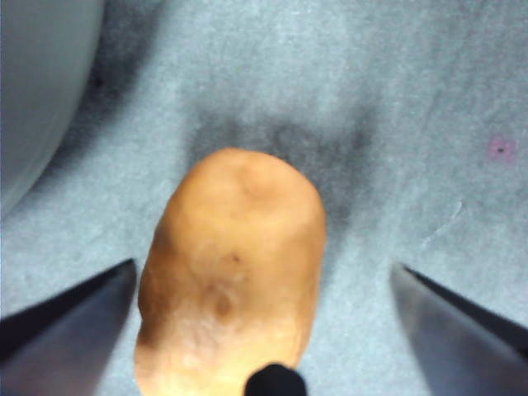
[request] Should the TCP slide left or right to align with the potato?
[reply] left
